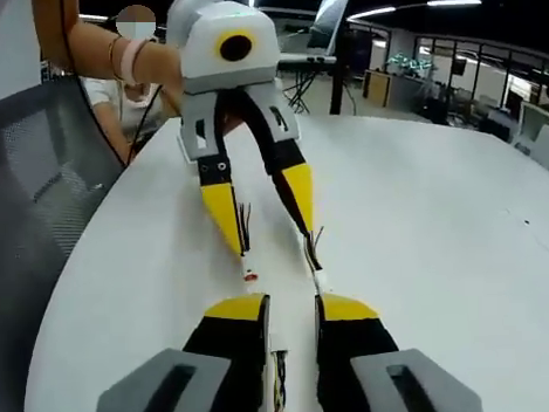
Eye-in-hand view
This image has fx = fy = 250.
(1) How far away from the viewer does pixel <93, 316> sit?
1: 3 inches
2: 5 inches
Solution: 2
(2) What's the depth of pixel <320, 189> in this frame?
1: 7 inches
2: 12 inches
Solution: 2
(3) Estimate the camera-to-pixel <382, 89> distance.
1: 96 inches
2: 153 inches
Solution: 2
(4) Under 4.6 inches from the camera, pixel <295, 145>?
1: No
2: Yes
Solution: 1
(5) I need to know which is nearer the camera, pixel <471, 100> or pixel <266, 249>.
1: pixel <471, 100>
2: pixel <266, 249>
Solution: 2
